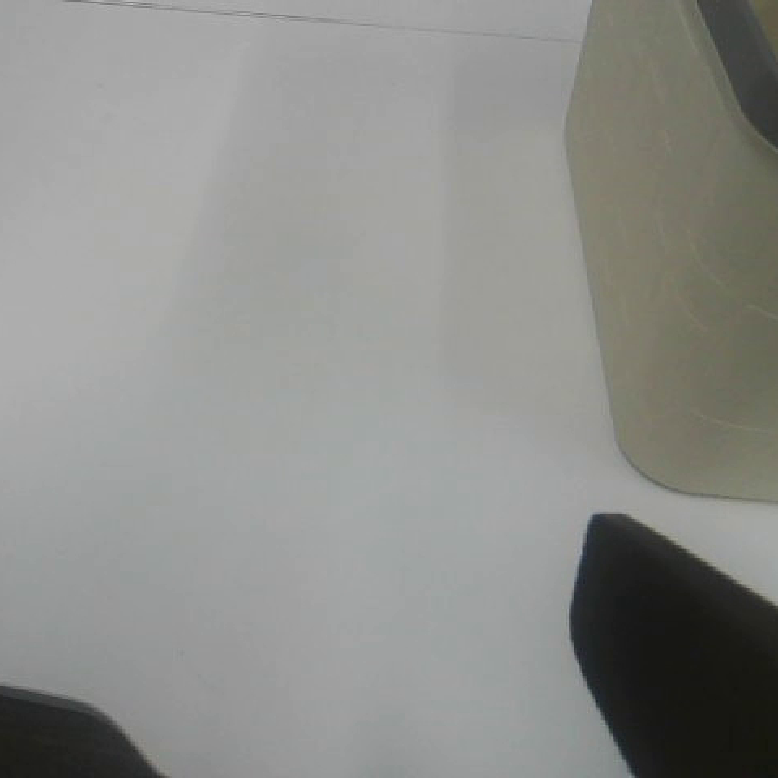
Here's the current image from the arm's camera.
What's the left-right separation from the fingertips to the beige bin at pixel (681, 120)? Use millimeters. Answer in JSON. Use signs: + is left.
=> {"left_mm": -171}
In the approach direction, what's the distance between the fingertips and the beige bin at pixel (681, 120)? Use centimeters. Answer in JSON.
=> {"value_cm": 24.4}
